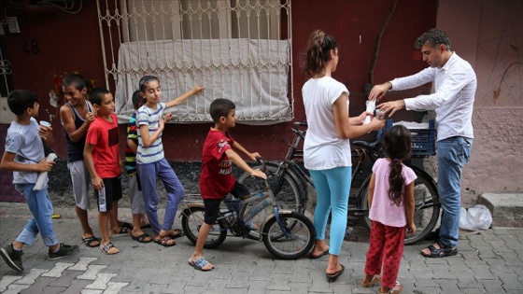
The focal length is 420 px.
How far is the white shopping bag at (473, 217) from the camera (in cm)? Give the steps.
Edges: (459, 218), (492, 218)
True span ≈ 36.0 cm
Span in the image = 492 - 459 = 33 px
Distance = focal length · true span / span in the image = 420 · 36.0 / 33 = 458.2 cm
